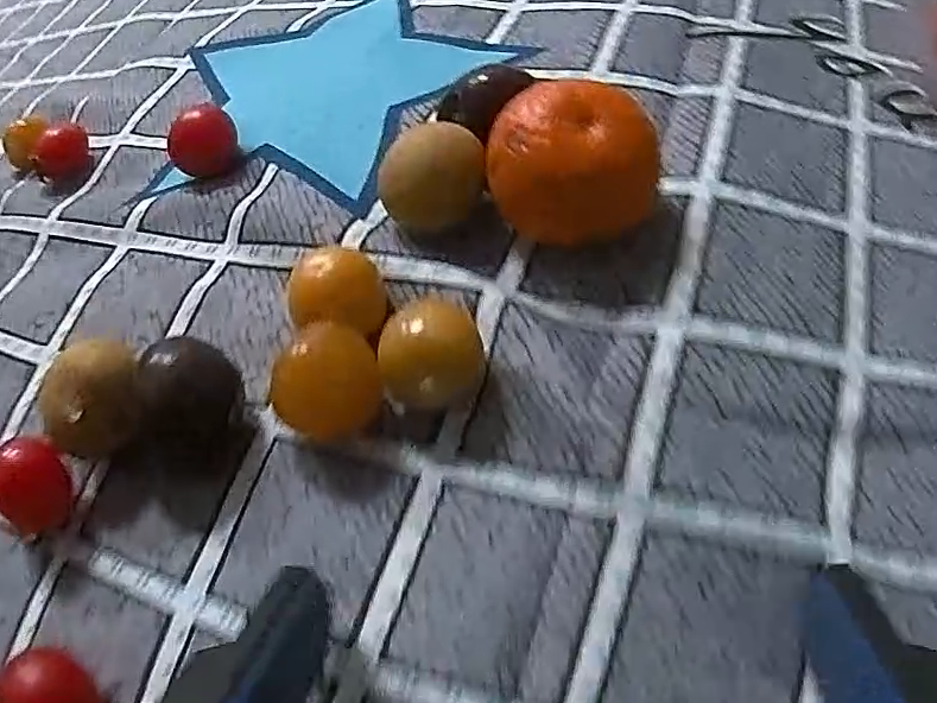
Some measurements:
Applying a synthetic depth-of-field filter focused right near the lens, which would lose more detail, the red fruit at pixel (50,697) or the dark fruit at pixel (473,102)?

The dark fruit.

To shift a digital zoom from framing the orange at pixel (571,162) to framing the red fruit at pixel (50,697), which horizontal direction must the view pan in the image, left or right?

Left.

With a barrier placed midway between the orange at pixel (571,162) and the red fruit at pixel (50,697), which side of it in the image, left or right, would the arm reach to grab the red fruit at pixel (50,697)?

Left.

In standard image coordinates, where y grows downward, which of the orange at pixel (571,162) or the red fruit at pixel (50,697) has the smaller y value?

The orange.

Would the orange at pixel (571,162) need a longer hook than the red fruit at pixel (50,697) to pull it in to the camera?

Yes.

When handing tools across in bottom-to-top image order, which of the red fruit at pixel (50,697) or the orange at pixel (571,162) passes over first?

The red fruit.

